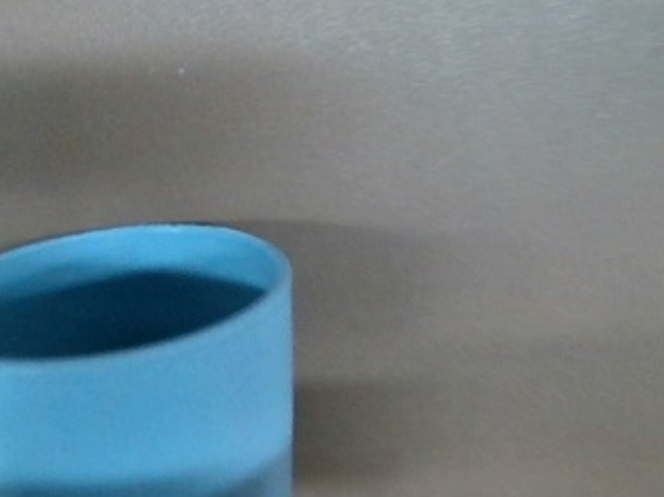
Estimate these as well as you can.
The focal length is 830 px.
[INFO] depth at the spot at <481, 453>: 21.9 centimetres
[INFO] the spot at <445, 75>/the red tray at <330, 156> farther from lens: no red tray visible
